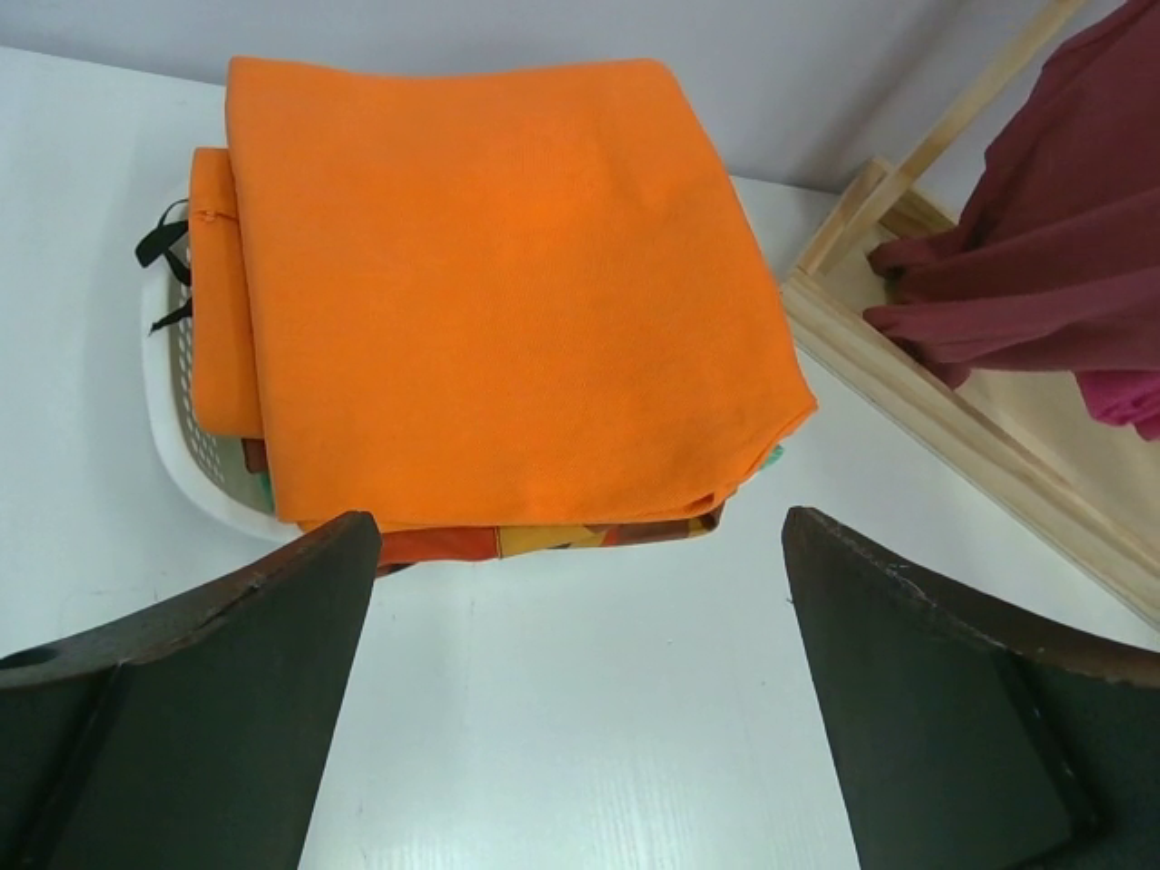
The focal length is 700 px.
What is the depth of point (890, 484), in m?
0.568
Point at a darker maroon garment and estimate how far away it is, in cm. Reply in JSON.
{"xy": [1052, 236], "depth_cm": 44.6}
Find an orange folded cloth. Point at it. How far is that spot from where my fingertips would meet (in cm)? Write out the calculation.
Where the fingertips would meet: at (576, 518), depth: about 14.9 cm
Orange folded cloth: at (490, 272), depth: about 34.6 cm
Ahead = object depth - fingertip depth = 34.6 - 14.9 = 19.7 cm
Right of the fingertips: about -4.5 cm
Down from the fingertips: about -9.9 cm
Straight-line distance = sqrt(ahead^2 + right^2 + down^2) = sqrt(19.7^2 + (-4.5)^2 + (-9.9)^2) = 22.5 cm
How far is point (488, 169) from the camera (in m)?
0.371
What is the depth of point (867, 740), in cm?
10.5
